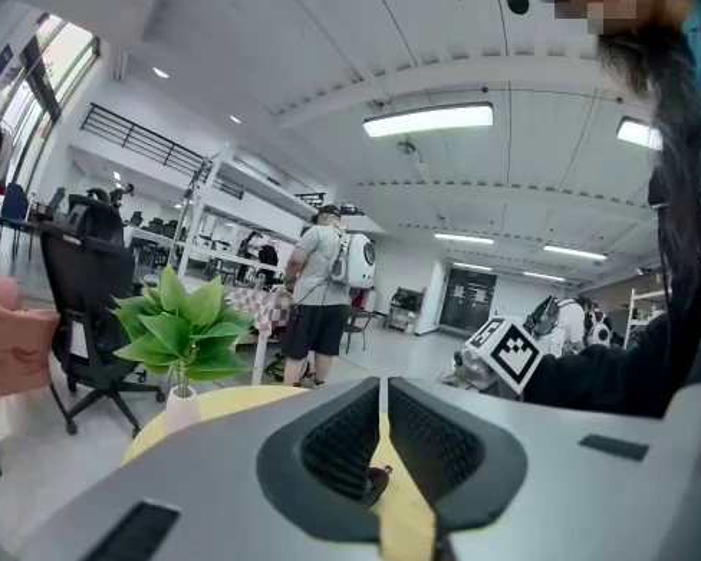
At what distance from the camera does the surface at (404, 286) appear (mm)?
Roughly 5020 millimetres.
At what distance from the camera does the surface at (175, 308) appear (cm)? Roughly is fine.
Roughly 20 centimetres.
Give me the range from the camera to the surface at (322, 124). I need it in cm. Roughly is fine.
Roughly 238 centimetres.
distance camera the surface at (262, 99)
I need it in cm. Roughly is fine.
Roughly 210 centimetres.
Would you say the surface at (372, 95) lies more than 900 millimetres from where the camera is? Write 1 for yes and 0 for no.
1
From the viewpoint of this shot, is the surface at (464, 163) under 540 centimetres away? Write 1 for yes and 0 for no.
1
